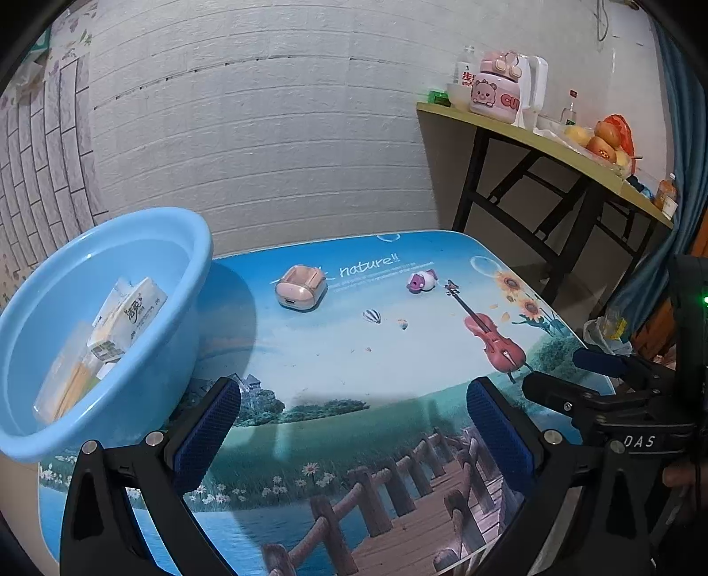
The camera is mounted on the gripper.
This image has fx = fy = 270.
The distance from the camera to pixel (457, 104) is 0.500 meters.
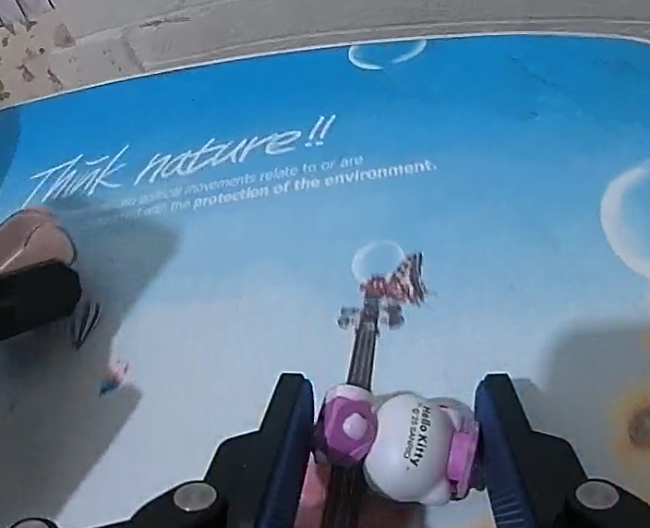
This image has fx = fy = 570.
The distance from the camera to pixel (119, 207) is 0.217 meters.
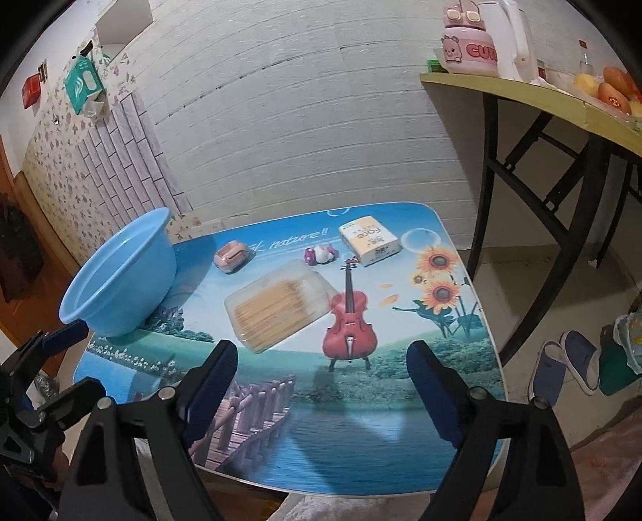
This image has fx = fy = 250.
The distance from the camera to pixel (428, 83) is 0.481 meters.
